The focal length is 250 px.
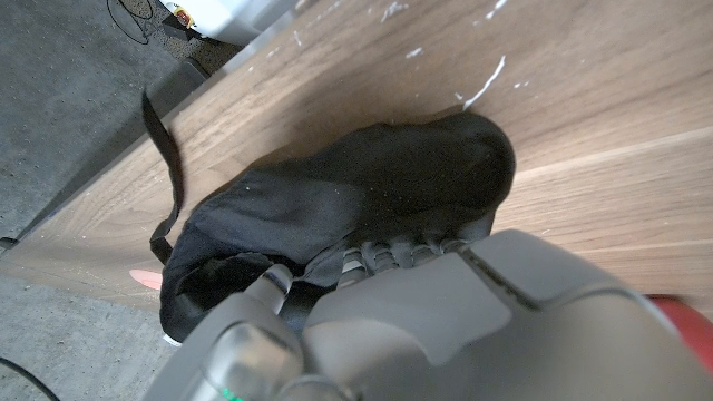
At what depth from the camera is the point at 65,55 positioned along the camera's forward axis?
0.803 metres

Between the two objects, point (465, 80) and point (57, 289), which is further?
point (57, 289)

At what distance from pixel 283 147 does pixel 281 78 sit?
0.034 metres

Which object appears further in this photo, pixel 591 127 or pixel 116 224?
pixel 116 224

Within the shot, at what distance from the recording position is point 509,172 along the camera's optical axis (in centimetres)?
10.9

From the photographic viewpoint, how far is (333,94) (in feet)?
0.359

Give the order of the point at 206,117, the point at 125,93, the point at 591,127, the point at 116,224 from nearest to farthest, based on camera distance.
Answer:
1. the point at 591,127
2. the point at 206,117
3. the point at 116,224
4. the point at 125,93

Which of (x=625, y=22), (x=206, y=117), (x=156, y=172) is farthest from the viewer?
(x=156, y=172)

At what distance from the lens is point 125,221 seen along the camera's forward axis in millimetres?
252

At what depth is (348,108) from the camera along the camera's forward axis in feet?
0.374

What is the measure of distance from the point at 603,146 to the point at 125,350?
1.183m

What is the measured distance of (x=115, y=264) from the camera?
1.311ft

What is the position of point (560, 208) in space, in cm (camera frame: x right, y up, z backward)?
(12.8, -0.1, -15.1)

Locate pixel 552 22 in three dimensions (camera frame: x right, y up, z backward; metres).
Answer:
(0.064, 0.054, -0.079)

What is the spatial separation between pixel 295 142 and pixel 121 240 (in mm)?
309

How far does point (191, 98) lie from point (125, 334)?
3.399 ft

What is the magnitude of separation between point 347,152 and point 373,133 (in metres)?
0.015

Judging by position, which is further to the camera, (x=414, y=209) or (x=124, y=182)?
(x=124, y=182)

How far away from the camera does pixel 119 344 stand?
0.795 m

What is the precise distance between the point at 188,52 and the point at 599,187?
134.8 centimetres

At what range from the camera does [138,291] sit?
0.578 m

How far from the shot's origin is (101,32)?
86.4 cm

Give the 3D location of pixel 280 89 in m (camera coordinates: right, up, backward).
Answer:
(-0.032, 0.048, -0.111)
